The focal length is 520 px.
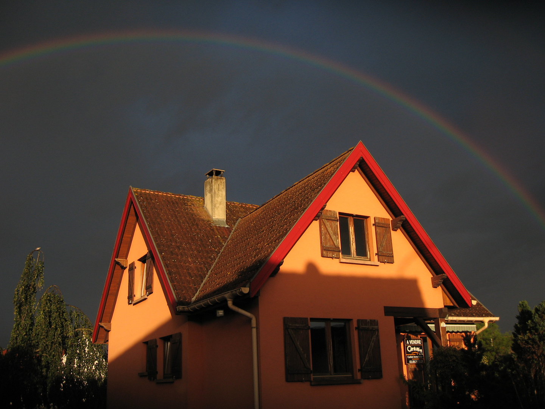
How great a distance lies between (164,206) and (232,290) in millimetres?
6916

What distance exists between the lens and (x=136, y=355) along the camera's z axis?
52.3ft

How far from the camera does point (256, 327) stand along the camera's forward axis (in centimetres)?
1083

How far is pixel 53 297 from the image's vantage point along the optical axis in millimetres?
19844

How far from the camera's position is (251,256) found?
12.1m

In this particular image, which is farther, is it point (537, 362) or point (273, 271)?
point (273, 271)

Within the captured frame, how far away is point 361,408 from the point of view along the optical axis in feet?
37.8

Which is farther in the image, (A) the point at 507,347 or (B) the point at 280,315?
(A) the point at 507,347

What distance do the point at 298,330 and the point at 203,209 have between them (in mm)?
7338

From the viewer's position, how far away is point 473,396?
10203 millimetres

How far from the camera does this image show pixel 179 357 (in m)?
12.7

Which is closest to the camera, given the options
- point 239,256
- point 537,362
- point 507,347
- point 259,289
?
point 537,362

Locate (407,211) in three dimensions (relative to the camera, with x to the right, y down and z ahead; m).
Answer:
(3.48, 0.17, 13.47)

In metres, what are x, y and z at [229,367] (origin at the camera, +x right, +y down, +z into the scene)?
(-0.95, 3.62, 11.61)

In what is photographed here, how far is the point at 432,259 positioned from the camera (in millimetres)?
13602

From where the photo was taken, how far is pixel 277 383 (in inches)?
418

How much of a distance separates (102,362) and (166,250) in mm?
9290

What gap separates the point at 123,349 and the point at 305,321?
8377 mm

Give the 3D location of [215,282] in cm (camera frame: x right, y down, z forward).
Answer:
(-136, 185, 1241)

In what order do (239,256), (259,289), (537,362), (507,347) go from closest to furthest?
(537,362), (259,289), (239,256), (507,347)

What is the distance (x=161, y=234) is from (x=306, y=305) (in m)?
5.15

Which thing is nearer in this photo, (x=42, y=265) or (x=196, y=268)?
(x=196, y=268)

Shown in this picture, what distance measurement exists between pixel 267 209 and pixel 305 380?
5.60 m
